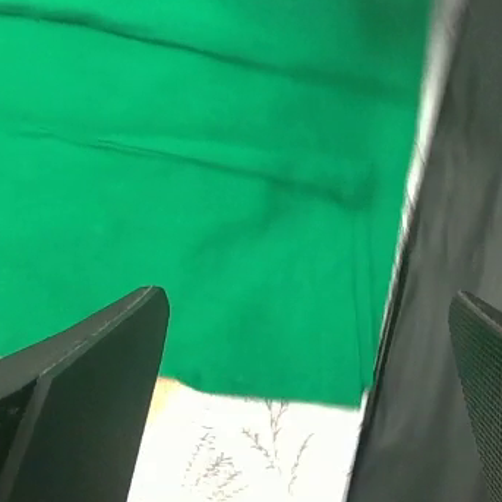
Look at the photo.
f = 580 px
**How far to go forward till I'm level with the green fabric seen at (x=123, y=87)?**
Something like 6.4 inches.

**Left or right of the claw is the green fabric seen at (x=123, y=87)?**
Left for the green fabric seen at (x=123, y=87).

